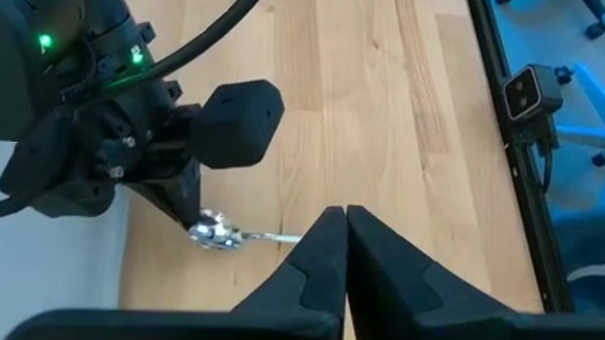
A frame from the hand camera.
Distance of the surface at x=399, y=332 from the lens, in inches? 2.5 inches
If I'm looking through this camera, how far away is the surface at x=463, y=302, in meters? 0.062 meters
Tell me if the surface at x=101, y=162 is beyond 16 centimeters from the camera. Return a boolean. true
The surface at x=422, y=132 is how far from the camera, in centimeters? 44.5 centimeters
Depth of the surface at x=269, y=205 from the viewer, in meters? 0.387 meters
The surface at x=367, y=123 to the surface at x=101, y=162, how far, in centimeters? 27.4 centimeters
